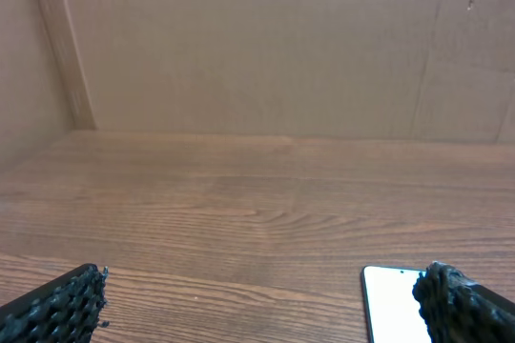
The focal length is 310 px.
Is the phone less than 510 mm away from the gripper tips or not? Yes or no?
Yes
